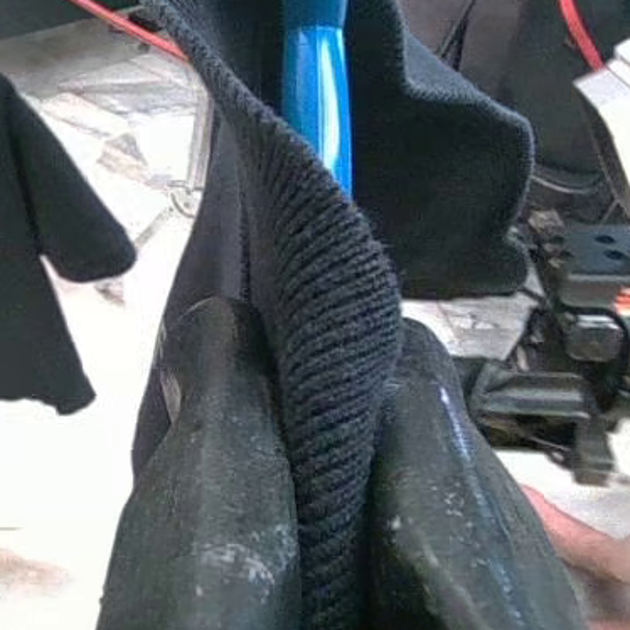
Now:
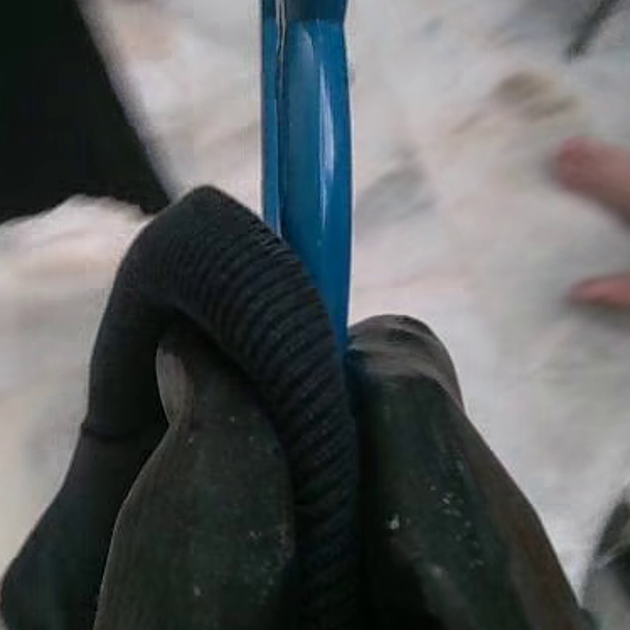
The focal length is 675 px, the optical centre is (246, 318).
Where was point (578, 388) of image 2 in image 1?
out of view
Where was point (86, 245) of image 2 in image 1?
[21, 544]
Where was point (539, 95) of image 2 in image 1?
hidden
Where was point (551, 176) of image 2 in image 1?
hidden
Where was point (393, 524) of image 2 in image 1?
on the gripper
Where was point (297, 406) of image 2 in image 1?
on the gripper
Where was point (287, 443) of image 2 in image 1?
on the gripper
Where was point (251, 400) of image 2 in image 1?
on the gripper
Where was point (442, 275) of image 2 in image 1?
hidden
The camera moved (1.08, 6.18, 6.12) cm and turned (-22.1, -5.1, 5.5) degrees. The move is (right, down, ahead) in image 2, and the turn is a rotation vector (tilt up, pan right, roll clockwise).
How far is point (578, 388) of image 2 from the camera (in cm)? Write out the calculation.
In image 1: out of view, so can't triangulate
Estimated depth ≈ 82.3 cm
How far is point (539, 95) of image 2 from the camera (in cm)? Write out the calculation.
In image 1: hidden, so can't triangulate
Estimated depth ≈ 99.5 cm
